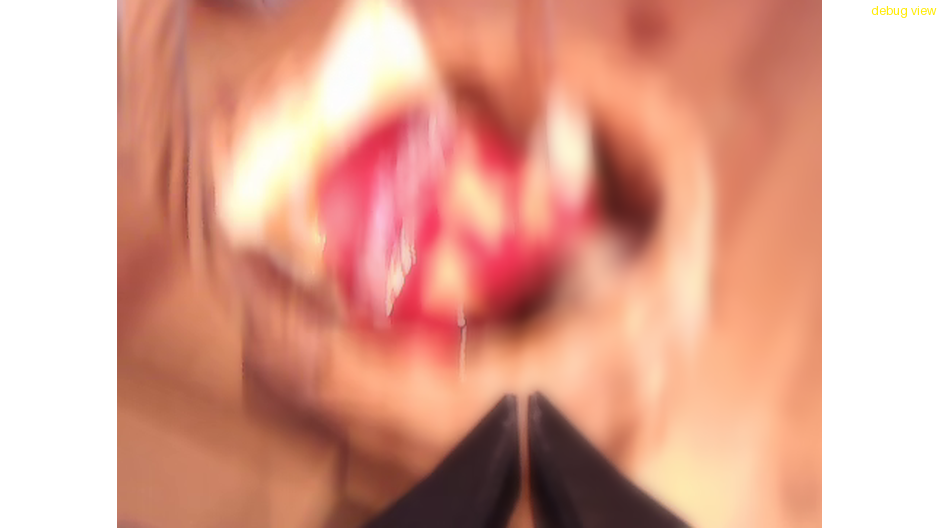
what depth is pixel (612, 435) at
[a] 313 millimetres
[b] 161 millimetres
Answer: a
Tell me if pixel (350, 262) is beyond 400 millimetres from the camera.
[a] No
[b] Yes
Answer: a
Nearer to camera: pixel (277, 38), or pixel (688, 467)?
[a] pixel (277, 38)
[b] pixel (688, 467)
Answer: b
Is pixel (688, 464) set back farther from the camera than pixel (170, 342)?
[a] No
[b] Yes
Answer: a
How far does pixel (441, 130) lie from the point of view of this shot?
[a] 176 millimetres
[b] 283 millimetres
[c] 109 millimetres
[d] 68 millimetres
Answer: b
